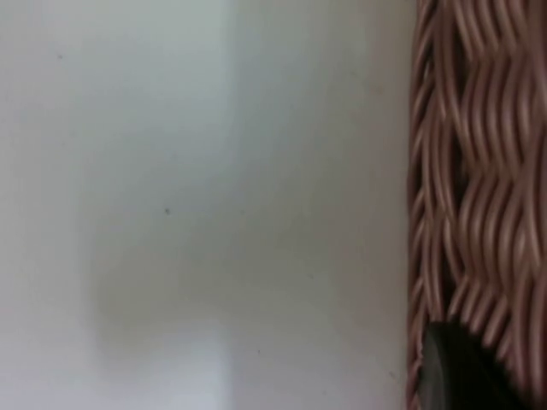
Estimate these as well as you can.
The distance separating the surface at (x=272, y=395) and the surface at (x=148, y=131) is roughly 74 millimetres.
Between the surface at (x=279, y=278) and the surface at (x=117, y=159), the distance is 49 millimetres.
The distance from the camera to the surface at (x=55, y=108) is 106 millimetres.
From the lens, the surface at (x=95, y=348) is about 117 millimetres away.
